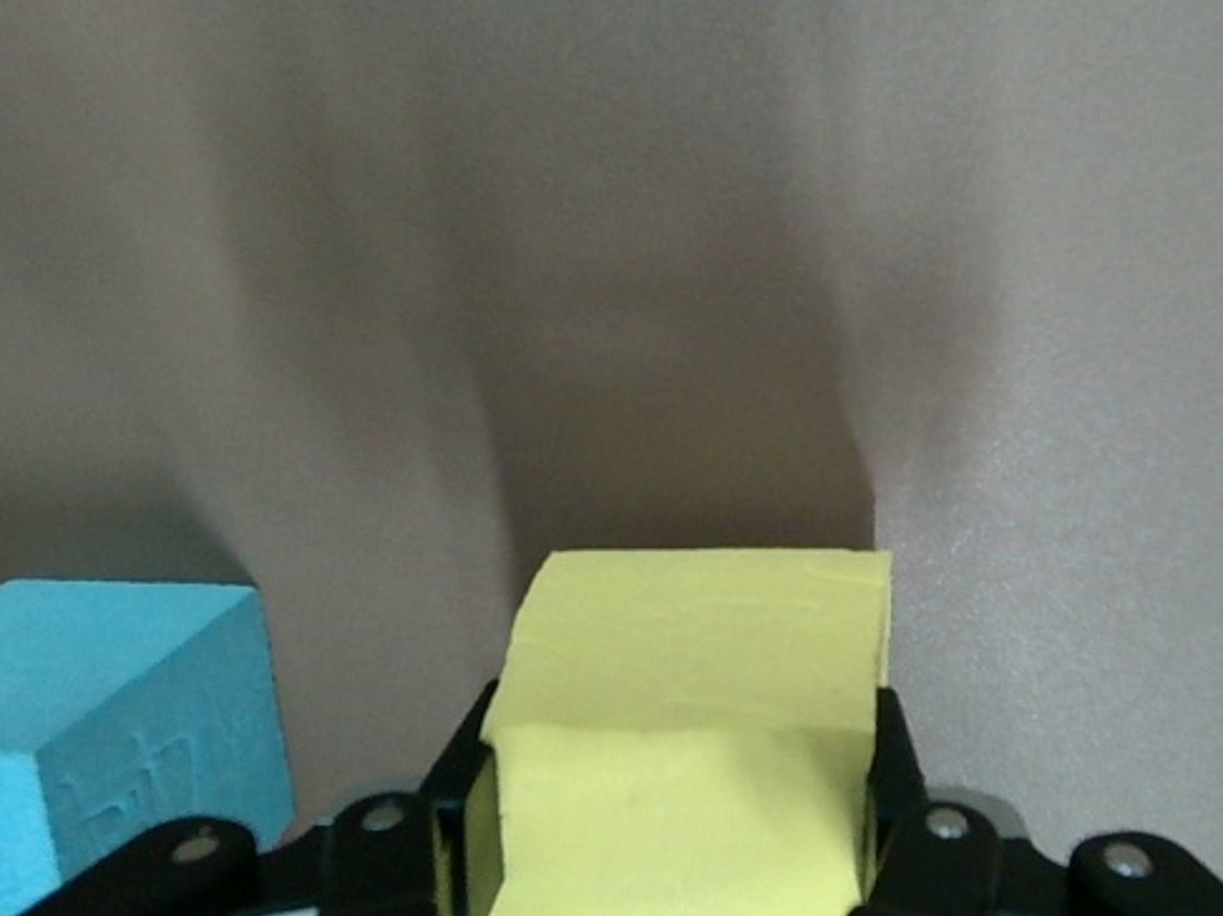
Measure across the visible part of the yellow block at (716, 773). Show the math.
Physical span ≈ 5.0 cm
Endpoints: (500, 764), (864, 780)
Apparent span = √((864 - 500)² + (780 - 764)²) = 364 px
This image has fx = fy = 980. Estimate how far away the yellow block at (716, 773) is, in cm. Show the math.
Depth = focal length · physical span / apparent span = 980 · 5.0 / 364 = 13.5 cm
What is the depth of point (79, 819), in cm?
16.1
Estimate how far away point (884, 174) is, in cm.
17.7
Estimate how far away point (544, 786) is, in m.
0.135
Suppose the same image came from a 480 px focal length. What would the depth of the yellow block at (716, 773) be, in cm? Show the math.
Depth = focal length · physical span / apparent span = 480 · 5.0 / 364 = 6.6 cm
